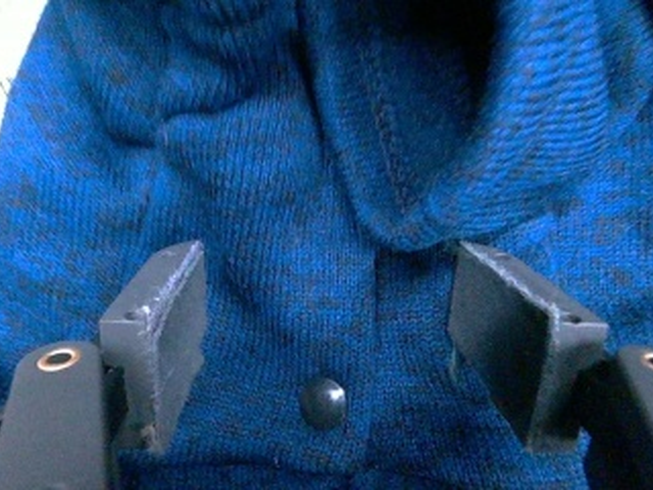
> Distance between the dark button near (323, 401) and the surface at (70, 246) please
about 80 mm
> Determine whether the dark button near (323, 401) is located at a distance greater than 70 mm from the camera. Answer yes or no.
yes
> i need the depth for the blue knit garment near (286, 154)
about 122 mm
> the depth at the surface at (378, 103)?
about 121 mm
